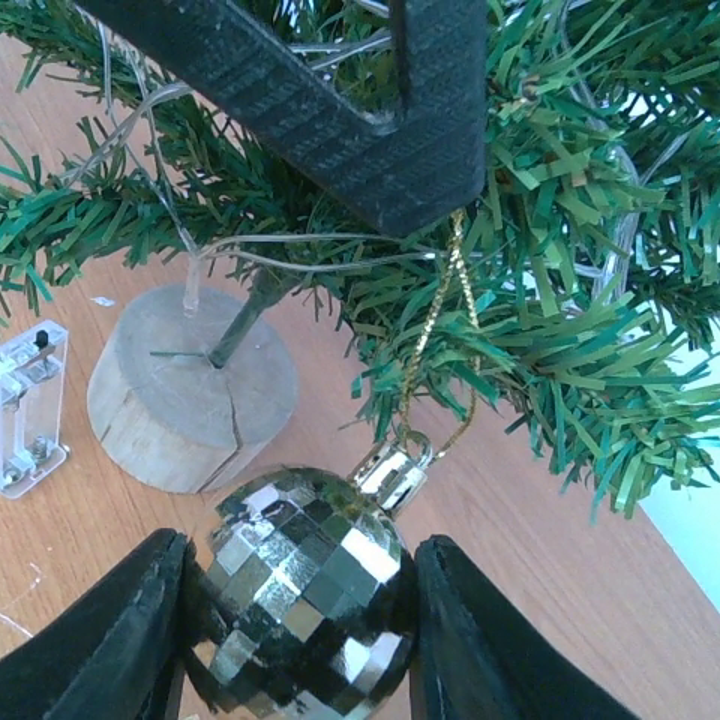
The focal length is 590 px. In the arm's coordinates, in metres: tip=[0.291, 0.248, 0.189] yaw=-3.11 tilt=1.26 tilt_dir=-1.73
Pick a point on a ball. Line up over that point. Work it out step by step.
Ball: pixel (299, 599)
Going straight down, the gripper lands at: (305, 557)
Offset right in the picture ≈ -0.008 m
Offset up in the picture ≈ -0.012 m
Picture right, in the arm's axes = (cos(yaw), sin(yaw)) = (cos(-3.11), sin(-3.11)) = (-1.000, -0.032)
Picture up, in the arm's axes = (-sin(yaw), cos(yaw)) = (0.032, -1.000)
Move = offset right × picture right + offset up × picture up = -0.008 × (-1.000, -0.032) + (-0.012) × (0.032, -1.000) = (0.008, 0.012) m
Target = tip + move = (0.291, 0.248) + (0.008, 0.012) = (0.299, 0.260) m
Distance to move = √(0.008² + 0.012²) = 0.014 m
Lined up before moving (within 0.02 m)? 0.014 < 0.02, so yes
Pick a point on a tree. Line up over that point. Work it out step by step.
Tree: pixel (624, 206)
Going straight down, the gripper lands at: (305, 557)
Offset right in the picture ≈ 0.025 m
Offset up in the picture ≈ 0.043 m
Picture right, in the arm's axes = (cos(yaw), sin(yaw)) = (cos(-3.11), sin(-3.11)) = (-1.000, -0.032)
Picture up, in the arm's axes = (-sin(yaw), cos(yaw)) = (0.032, -1.000)
Move = offset right × picture right + offset up × picture up = 0.025 × (-1.000, -0.032) + 0.043 × (0.032, -1.000) = (-0.024, -0.044) m
Target = tip + move = (0.291, 0.248) + (-0.024, -0.044) = (0.267, 0.204) m
Distance to move = √((-0.024)² + (-0.044)²) = 0.050 m
Lined up before moving (within 0.02 m)? 0.050 ≥ 0.02, so no
